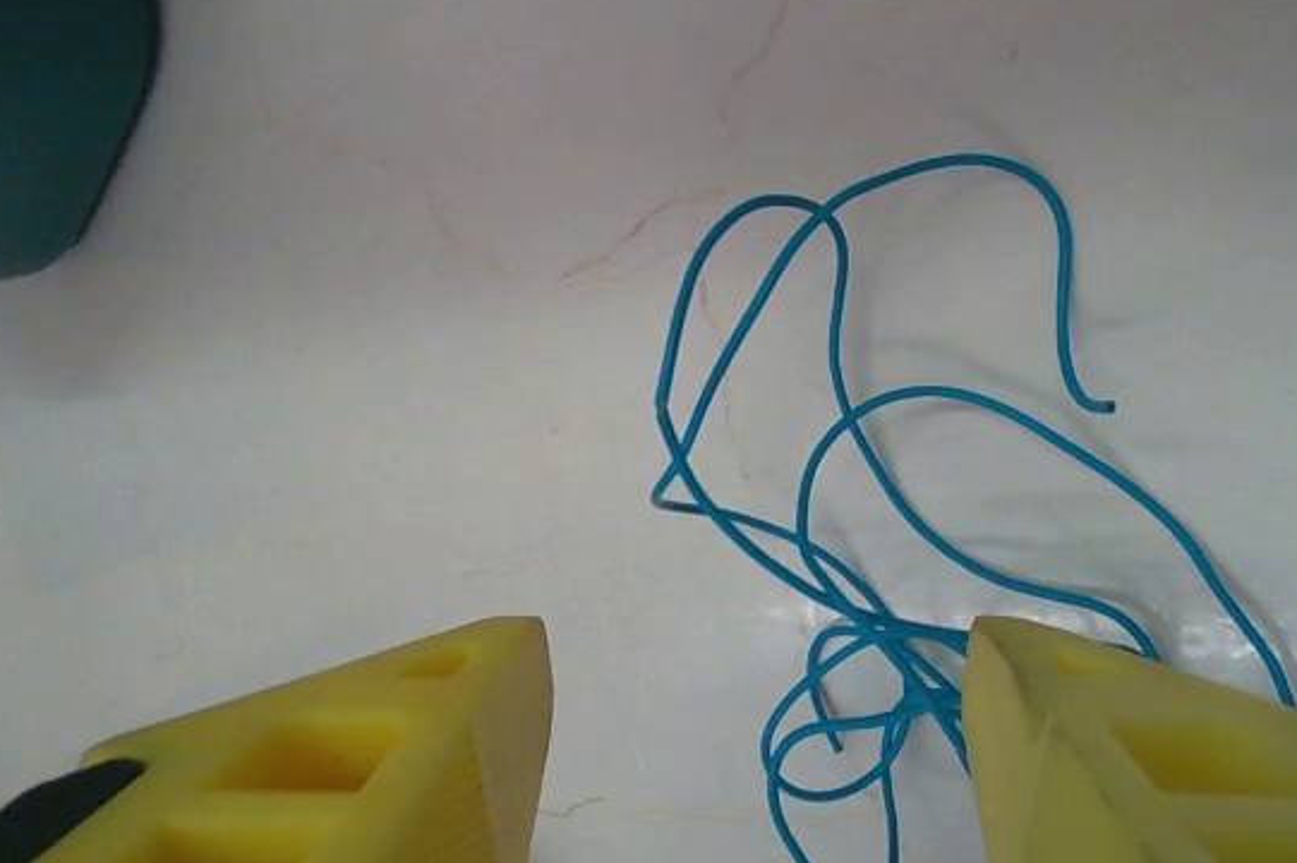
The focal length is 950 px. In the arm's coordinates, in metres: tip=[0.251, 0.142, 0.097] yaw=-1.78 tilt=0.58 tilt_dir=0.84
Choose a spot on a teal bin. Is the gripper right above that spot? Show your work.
Teal bin: at (70, 5)
Going straight down, the gripper lands at: (995, 440)
Gap right in the image ≈ -0.236 m
Gap up in the image ≈ 0.086 m
Image right, in the arm's axes = (cos(yaw), sin(yaw)) = (cos(-1.78), sin(-1.78)) = (-0.208, -0.978)
Image up, in the arm's axes = (-sin(yaw), cos(yaw)) = (0.978, -0.208)
Move = gap right × image right + gap up × image up = -0.236 × (-0.208, -0.978) + 0.086 × (0.978, -0.208) = (0.133, 0.213) m
New position = tip + move = (0.251, 0.142) + (0.133, 0.213) = (0.384, 0.355) m
Length of the move = √(0.133² + 0.213²) = 0.251 m
Lined up (within 0.02 m)? 0.251 ≥ 0.02, so no
